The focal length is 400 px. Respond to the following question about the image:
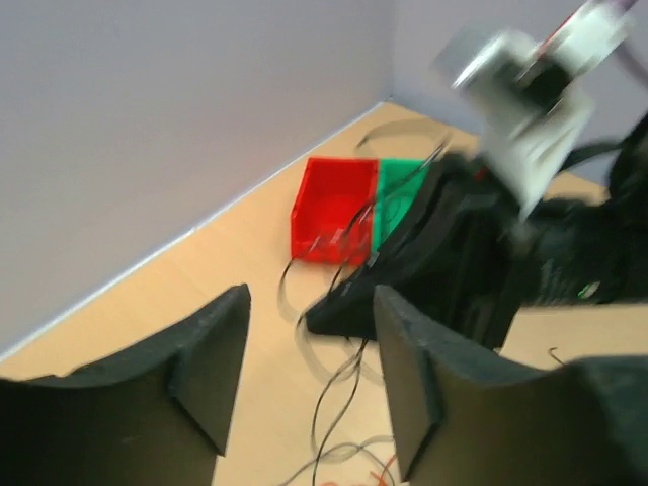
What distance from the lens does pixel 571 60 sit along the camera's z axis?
5.70 inches

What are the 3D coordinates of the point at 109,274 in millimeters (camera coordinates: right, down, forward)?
(-345, 42, 625)

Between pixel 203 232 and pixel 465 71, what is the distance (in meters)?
0.597

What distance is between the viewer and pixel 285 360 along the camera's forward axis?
1.709 ft

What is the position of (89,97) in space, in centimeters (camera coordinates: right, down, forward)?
(-28.6, -18.2, 47.3)

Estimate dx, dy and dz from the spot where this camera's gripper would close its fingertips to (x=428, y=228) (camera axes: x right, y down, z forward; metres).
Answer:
(0.055, -0.026, 0.043)

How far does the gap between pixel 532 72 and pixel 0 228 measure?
0.577 meters

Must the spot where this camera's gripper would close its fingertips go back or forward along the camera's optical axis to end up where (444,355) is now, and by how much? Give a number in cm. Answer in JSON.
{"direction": "back", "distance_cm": 6.2}

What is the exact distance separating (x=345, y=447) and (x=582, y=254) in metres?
0.355

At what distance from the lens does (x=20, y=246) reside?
50.3cm

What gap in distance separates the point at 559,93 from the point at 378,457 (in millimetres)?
409

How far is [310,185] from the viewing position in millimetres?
650

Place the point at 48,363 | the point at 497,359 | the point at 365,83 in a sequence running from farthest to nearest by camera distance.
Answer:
the point at 365,83, the point at 48,363, the point at 497,359

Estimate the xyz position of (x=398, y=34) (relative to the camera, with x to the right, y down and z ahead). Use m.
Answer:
(0.148, -0.443, 0.815)

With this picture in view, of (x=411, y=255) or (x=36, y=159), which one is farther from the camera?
(x=36, y=159)

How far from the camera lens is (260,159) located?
0.736 meters

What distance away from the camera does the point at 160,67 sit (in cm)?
51.5

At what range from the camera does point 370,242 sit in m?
0.572

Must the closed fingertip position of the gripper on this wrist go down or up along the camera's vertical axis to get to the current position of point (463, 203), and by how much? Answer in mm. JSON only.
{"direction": "up", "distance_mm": 36}

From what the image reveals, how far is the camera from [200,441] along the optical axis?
0.103 meters

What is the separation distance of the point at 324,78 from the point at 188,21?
29.5 cm

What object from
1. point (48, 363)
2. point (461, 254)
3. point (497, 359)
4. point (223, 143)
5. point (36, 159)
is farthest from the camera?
point (223, 143)

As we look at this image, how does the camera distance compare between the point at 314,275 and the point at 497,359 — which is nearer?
the point at 497,359

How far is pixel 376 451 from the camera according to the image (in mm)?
441

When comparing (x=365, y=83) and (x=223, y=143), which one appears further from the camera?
(x=365, y=83)

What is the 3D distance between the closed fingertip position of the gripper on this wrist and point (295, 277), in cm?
46.2
